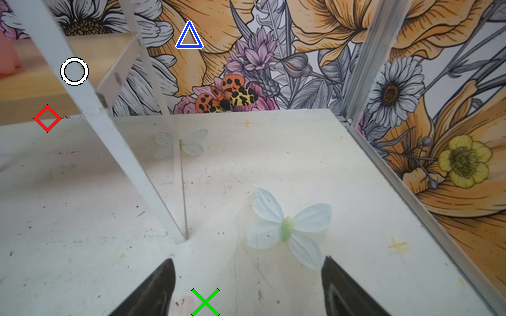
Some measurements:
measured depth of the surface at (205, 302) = 166 millimetres
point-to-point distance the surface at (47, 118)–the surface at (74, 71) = 33 millimetres
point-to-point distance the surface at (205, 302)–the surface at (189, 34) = 409 millimetres
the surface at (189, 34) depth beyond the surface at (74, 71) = 261 millimetres
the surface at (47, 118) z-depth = 95 millimetres
